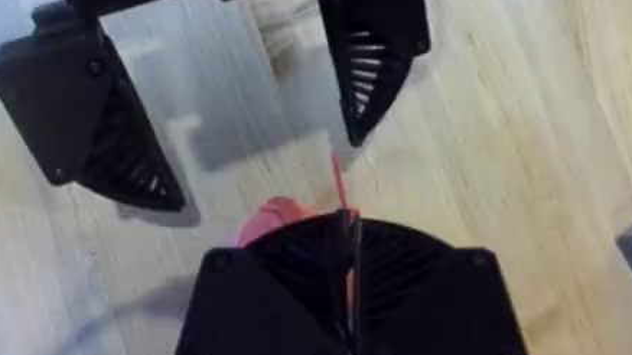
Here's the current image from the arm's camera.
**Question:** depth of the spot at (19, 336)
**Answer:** The distance from the camera to the spot at (19, 336) is 0.310 metres.

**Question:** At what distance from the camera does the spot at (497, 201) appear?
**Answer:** The depth of the spot at (497, 201) is 0.364 metres.

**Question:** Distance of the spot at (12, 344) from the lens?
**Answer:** The range from the camera to the spot at (12, 344) is 0.309 metres.

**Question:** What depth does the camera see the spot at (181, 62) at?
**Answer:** The spot at (181, 62) appears at a camera distance of 0.346 metres.

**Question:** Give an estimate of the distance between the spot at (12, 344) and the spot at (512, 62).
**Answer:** The spot at (12, 344) and the spot at (512, 62) sit about 0.372 metres from each other.

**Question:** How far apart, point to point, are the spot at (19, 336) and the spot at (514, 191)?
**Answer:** The Euclidean distance from the spot at (19, 336) to the spot at (514, 191) measures 0.325 metres.

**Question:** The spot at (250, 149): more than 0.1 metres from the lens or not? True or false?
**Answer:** true

